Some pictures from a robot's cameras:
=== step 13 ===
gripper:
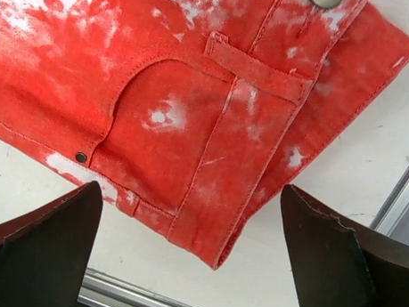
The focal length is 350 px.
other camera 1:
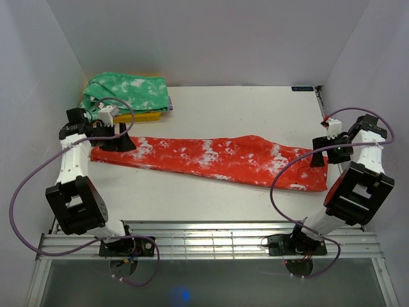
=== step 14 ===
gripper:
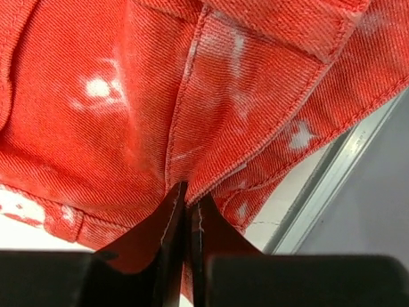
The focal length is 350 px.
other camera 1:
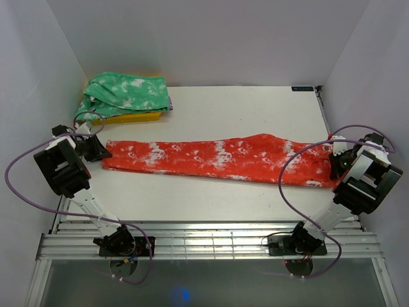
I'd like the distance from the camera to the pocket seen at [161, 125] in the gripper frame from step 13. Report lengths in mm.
Around 224 mm.
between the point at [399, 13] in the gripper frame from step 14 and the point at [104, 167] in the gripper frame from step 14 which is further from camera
The point at [104, 167] in the gripper frame from step 14 is further.
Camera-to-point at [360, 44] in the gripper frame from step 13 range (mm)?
Its depth is about 178 mm.
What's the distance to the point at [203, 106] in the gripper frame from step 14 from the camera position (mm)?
The point at [203, 106] in the gripper frame from step 14 sits about 120 mm away.
